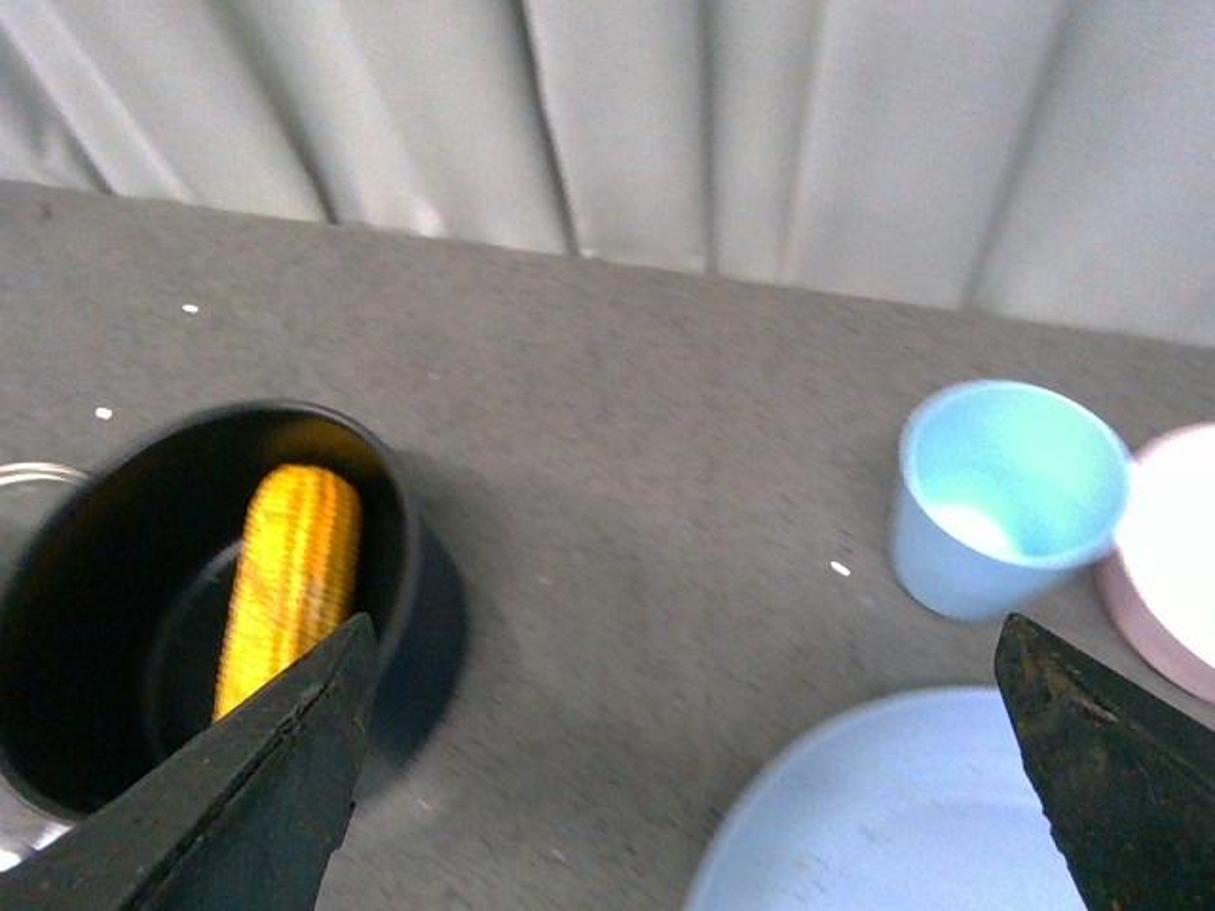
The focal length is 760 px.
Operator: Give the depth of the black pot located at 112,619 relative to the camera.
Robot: about 13.3 in
